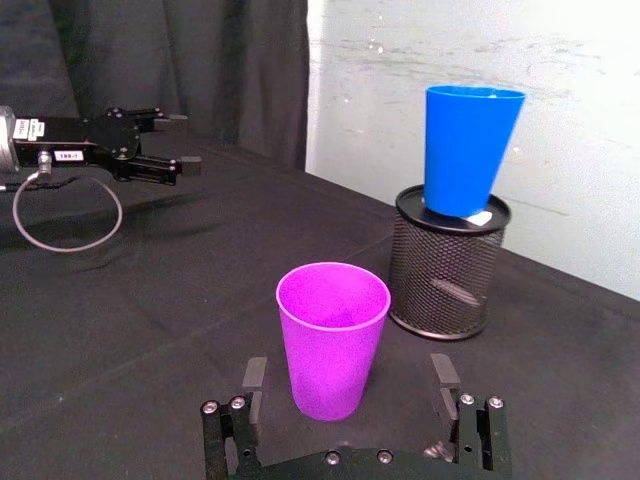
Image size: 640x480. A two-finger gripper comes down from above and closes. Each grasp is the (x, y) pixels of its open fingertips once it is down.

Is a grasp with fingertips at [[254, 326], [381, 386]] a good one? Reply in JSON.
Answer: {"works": true}

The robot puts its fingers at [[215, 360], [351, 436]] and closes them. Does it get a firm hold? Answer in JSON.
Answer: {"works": false, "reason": "misses"}

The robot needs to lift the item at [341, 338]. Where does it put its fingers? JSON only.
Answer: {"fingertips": [[259, 328], [402, 340]]}

